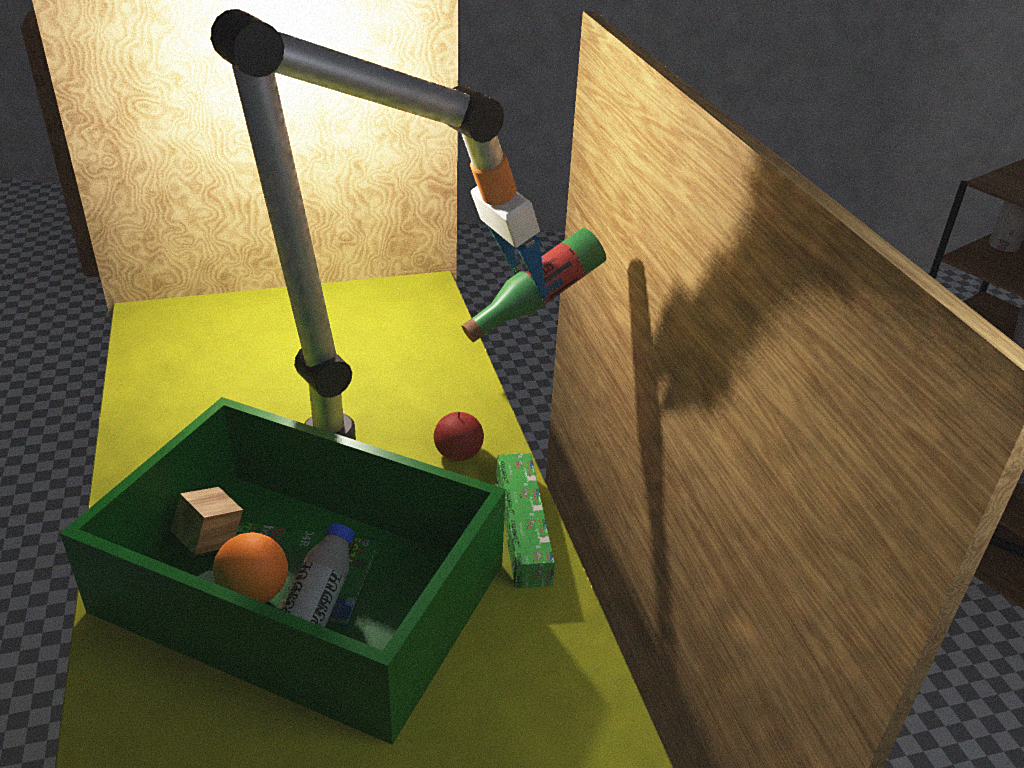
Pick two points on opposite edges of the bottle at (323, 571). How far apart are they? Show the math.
True span ≈ 4.5 cm
Edge pixels: (303, 563), (343, 580)
Span in pixels = √((343 - 303)² + (580 - 563)²) = 43 px
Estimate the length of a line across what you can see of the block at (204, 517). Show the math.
True span ≈ 7.0 cm
Edge pixels: (181, 541), (227, 495)
Span in pixels = √((227 - 181)² + (541 - 495)²) = 65 px
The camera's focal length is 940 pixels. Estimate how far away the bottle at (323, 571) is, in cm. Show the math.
Depth = focal length · true span / span in pixels = 940 · 4.5 / 43 = 98.4 cm
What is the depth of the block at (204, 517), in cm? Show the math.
Depth = focal length · true span / span in pixels = 940 · 7.0 / 65 = 101.2 cm
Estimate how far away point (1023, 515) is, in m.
2.20
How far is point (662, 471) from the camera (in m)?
1.41
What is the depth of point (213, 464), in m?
1.15
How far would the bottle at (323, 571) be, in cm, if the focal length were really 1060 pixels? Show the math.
Depth = focal length · true span / span in pixels = 1060 · 4.5 / 43 = 110.9 cm
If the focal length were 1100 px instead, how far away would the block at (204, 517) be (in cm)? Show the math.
Depth = focal length · true span / span in pixels = 1100 · 7.0 / 65 = 118.5 cm
